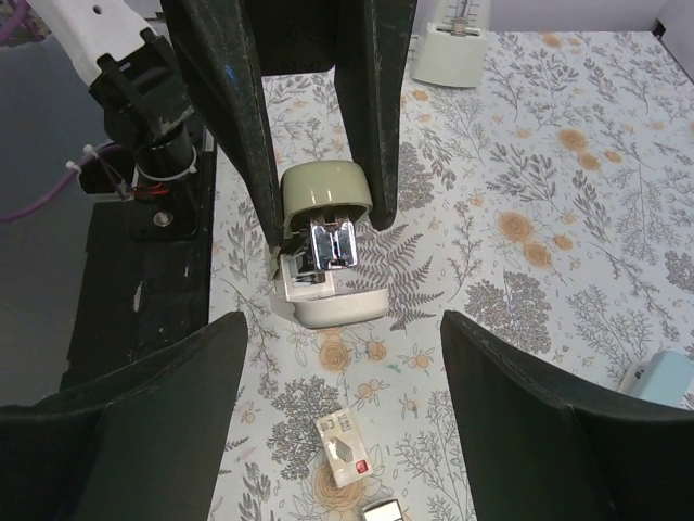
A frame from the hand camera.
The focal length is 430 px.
distant one of the flowered desk at <564, 217>, the stapler at <326, 195> = the flowered desk
d(the stapler at <326, 195>, the flowered desk at <564, 217>) = 0.453 meters
the point at <205, 49> z-depth = 0.113 meters
